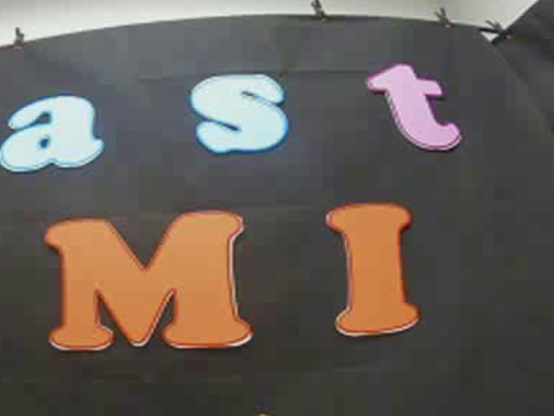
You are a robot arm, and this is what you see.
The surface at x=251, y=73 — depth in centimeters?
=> 98.0 cm.
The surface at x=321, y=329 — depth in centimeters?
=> 85.0 cm.
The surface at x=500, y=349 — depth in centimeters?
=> 89.4 cm.
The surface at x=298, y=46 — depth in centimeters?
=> 101.4 cm.
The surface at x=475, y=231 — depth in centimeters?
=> 95.2 cm.
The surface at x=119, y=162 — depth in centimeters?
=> 87.2 cm.
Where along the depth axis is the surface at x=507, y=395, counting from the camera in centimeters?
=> 87.2 cm.
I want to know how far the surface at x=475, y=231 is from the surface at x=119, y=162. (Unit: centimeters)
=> 75.6 cm.
